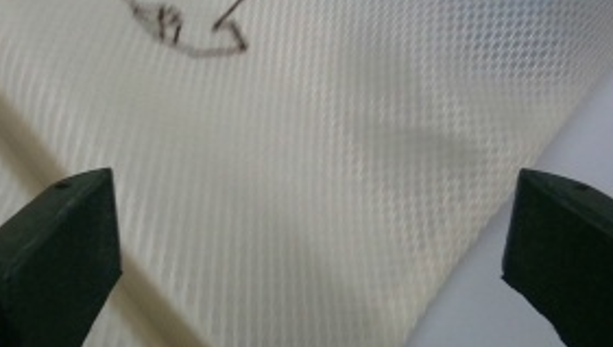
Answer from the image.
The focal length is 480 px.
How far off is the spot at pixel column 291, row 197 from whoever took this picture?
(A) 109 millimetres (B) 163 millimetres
B
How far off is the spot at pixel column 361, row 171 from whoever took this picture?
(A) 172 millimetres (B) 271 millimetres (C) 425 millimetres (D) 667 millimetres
A
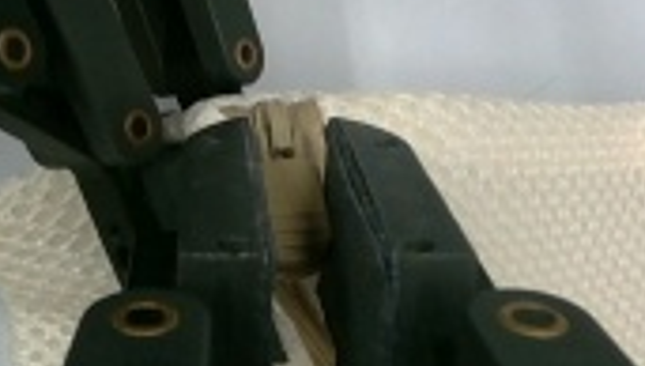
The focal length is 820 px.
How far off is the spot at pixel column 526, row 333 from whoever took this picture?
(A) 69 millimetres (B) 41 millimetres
A
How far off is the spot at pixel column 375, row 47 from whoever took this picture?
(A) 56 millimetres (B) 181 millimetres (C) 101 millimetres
B
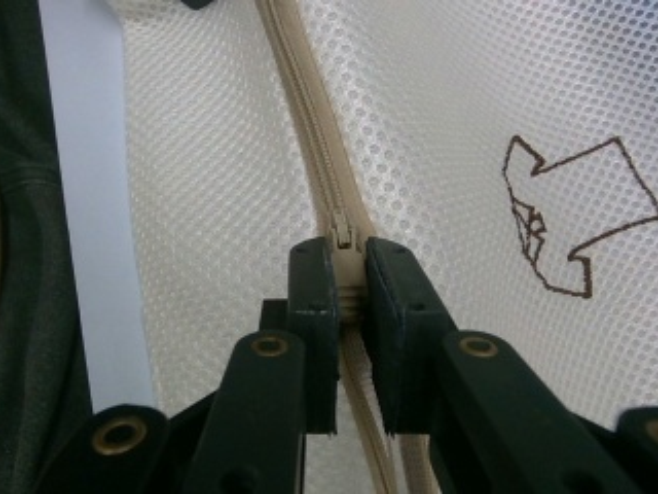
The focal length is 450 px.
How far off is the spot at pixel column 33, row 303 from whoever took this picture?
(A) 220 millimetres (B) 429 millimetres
A
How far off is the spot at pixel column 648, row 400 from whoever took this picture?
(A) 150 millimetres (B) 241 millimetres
A
